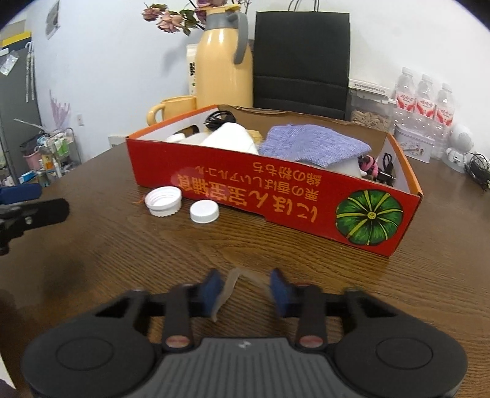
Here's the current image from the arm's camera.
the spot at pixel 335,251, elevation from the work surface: 0.000 metres
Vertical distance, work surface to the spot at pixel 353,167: 0.066 metres
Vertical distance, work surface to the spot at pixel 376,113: 0.076 metres
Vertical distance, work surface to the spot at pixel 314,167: 0.072 metres
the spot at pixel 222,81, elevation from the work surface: 0.117 metres
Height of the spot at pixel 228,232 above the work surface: 0.000 metres
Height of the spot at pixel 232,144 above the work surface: 0.051 metres
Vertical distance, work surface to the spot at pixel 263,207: 0.019 metres
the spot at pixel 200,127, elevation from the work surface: 0.044 metres
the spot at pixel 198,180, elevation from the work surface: 0.032 metres
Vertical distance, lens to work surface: 0.144 metres
